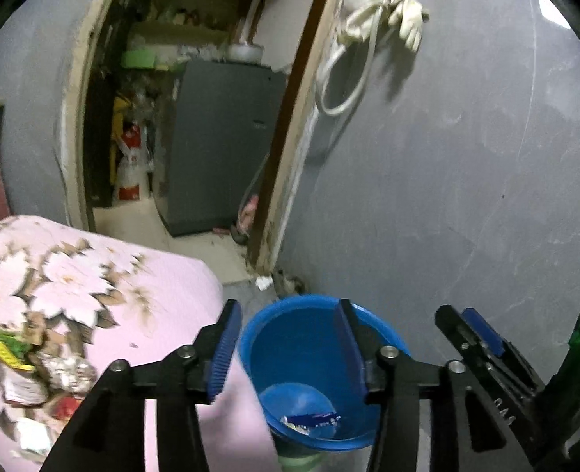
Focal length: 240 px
what's the real distance point (242, 196) to point (256, 260)
(in cm) 36.5 centimeters
Looking at this photo, what's the depth of point (256, 260)? (in cm) 103.4 centimeters
Determine the distance from point (357, 102) to point (119, 236). (in cm) 120.2 centimeters
Which is farther out, point (119, 236) or point (308, 360)? point (119, 236)
How far do you reckon point (220, 45) is from point (308, 360)? (in cm) 204.2 centimeters
Is it the case that point (357, 102) lies farther from the camera than point (220, 45)? no
Checking: how far is point (242, 196) from my camera right now? (in cm) 120.2 centimeters
